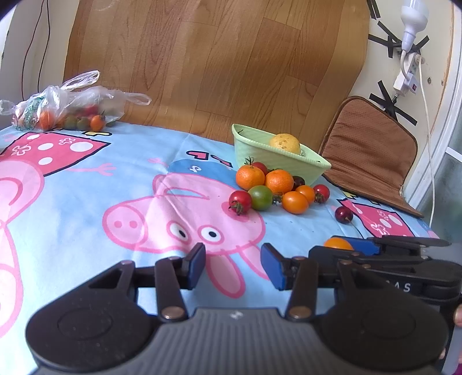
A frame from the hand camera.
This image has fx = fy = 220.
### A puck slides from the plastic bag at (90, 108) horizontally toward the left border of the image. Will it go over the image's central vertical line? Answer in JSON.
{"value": "no"}

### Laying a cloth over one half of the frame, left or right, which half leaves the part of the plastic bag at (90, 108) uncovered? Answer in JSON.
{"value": "right"}

